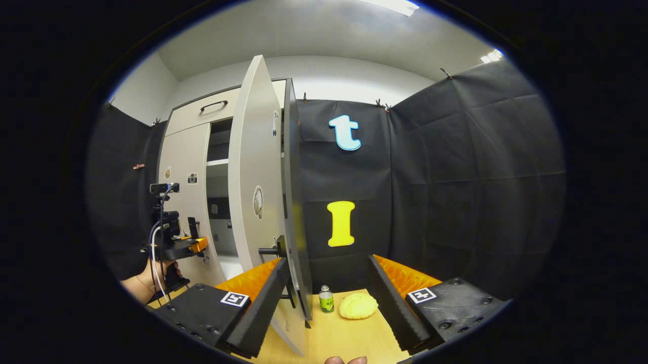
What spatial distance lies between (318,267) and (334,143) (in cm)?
74.4

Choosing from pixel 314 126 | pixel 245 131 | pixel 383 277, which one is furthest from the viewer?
pixel 314 126

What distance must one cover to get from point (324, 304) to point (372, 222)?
0.54 metres

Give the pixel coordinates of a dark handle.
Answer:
(212, 106)

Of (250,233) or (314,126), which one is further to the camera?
(314,126)

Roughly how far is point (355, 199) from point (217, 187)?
2.209 feet

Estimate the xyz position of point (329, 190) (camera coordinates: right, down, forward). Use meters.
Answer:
(0.023, -0.018, 0.731)

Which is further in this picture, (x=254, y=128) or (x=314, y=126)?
(x=314, y=126)

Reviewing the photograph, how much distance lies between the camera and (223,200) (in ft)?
1.88

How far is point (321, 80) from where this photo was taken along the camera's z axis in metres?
0.72

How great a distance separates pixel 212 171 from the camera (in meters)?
0.40

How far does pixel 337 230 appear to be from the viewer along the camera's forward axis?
2.465ft

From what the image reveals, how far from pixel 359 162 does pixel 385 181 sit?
19.4 cm

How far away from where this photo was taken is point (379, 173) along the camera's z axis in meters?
0.79

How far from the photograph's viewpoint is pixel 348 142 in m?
0.75

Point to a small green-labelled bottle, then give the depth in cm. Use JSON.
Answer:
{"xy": [326, 299], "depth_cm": 45.6}

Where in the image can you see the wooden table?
(344,336)

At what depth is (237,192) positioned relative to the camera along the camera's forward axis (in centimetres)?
12.8

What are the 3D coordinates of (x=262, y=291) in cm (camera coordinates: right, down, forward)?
(-4.2, 7.5, 7.5)

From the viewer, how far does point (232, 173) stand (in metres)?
0.13
